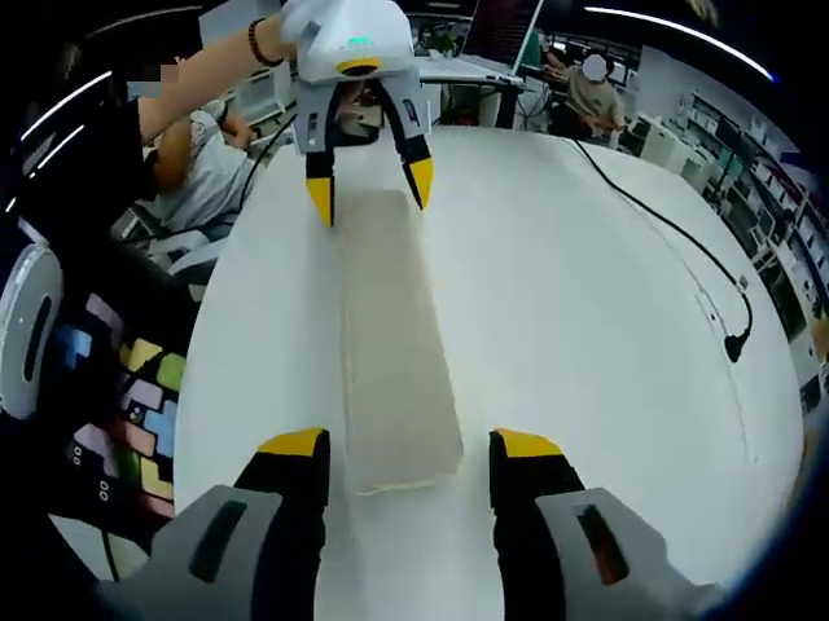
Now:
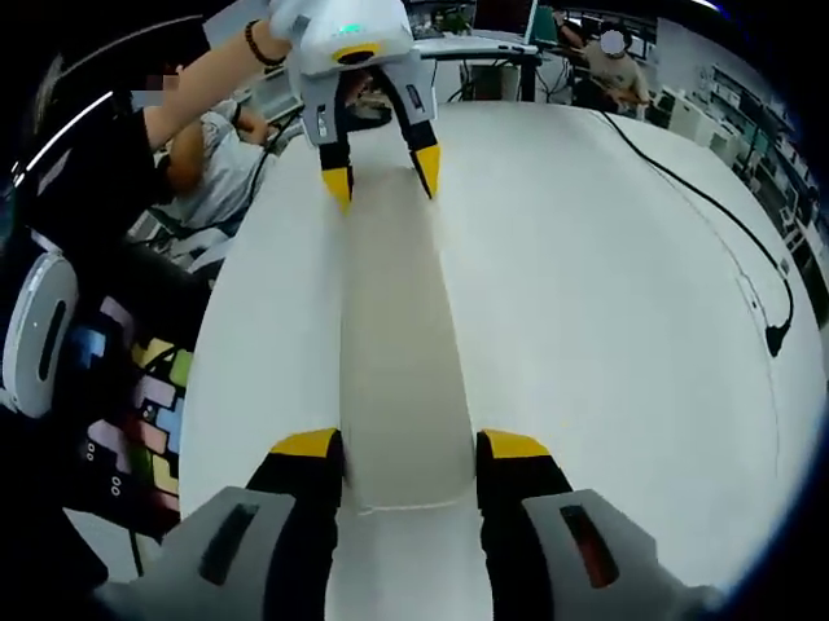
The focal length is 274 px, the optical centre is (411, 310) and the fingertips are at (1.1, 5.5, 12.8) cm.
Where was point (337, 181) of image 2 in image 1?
[321, 192]
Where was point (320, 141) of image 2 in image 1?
[308, 149]
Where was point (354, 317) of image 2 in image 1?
[353, 320]
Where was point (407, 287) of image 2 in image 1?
[402, 295]
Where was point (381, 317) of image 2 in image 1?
[378, 321]
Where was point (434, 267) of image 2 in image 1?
[422, 279]
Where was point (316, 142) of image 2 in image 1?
[304, 150]
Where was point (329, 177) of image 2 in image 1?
[314, 187]
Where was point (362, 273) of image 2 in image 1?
[359, 281]
